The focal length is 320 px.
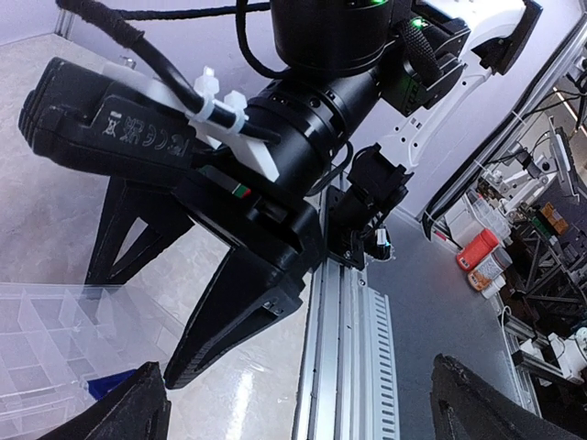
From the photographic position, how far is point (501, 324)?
617 mm

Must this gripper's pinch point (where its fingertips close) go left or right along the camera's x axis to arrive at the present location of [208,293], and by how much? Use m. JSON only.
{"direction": "left", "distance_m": 0.034}

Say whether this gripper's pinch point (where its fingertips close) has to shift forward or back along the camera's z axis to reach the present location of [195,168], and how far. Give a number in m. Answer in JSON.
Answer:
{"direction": "forward", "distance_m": 0.040}

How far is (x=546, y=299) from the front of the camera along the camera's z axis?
8.325 feet

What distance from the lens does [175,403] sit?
0.701 ft

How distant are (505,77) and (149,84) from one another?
73.1 centimetres

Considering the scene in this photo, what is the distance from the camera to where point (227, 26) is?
0.564 m

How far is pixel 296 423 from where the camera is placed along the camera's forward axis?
25.3 centimetres

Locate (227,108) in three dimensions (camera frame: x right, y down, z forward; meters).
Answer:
(-0.020, -0.034, 0.092)

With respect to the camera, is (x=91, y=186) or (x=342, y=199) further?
(x=342, y=199)

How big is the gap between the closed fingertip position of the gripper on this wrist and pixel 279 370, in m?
0.215

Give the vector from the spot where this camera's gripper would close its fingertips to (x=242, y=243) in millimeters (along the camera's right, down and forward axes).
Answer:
(-20, -42, 22)

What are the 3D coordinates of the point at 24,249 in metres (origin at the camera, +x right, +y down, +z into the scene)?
(-0.243, 0.026, 0.219)

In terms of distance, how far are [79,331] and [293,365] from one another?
23.1 cm

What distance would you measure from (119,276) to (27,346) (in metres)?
0.082

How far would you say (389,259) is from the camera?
0.545 metres

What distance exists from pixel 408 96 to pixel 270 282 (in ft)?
0.474

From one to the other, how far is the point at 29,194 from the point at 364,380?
414 mm

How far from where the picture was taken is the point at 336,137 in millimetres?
163

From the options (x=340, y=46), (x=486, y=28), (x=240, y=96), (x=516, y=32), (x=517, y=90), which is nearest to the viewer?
(x=240, y=96)

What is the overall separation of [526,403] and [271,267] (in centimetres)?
66.6

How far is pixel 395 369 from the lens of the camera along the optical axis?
36.1 centimetres

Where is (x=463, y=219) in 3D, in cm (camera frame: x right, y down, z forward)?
(45.6, -0.3, 79.7)

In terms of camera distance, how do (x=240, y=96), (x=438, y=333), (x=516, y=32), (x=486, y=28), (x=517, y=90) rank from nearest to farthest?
(x=240, y=96) < (x=486, y=28) < (x=516, y=32) < (x=438, y=333) < (x=517, y=90)

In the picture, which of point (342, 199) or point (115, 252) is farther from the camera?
point (342, 199)

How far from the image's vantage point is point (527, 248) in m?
3.243

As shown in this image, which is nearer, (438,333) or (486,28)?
(486,28)
